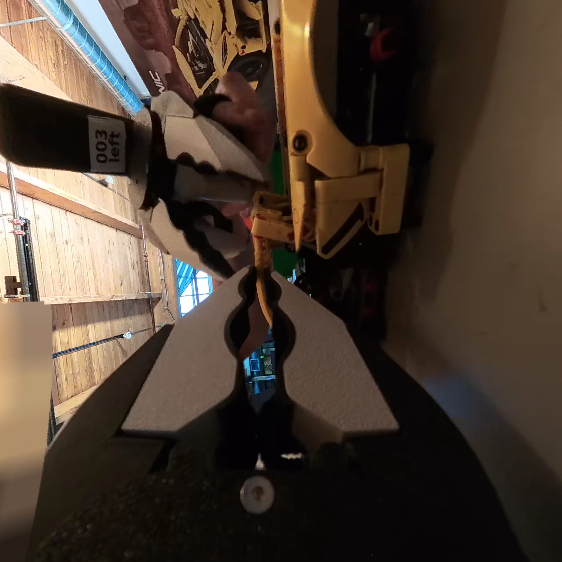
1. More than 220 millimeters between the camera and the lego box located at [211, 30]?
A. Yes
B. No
A
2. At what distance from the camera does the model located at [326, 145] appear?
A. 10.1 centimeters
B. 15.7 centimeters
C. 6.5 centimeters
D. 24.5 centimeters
A
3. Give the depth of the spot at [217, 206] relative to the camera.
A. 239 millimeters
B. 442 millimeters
A
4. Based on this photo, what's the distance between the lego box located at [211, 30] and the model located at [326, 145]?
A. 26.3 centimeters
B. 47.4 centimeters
B
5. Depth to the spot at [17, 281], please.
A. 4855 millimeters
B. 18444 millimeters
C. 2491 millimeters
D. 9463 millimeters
C
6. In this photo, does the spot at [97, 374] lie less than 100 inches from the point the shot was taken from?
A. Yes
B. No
B
